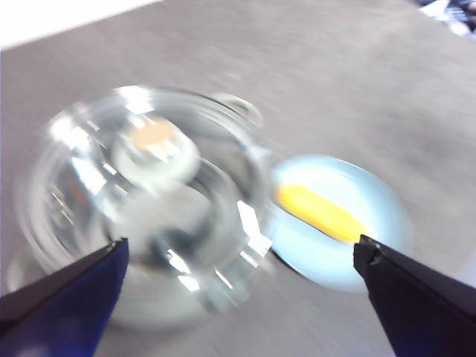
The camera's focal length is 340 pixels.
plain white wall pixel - no plain white wall in view
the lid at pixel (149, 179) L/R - left
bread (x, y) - not in view
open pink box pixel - not in the image
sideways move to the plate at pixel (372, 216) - right 184 millimeters
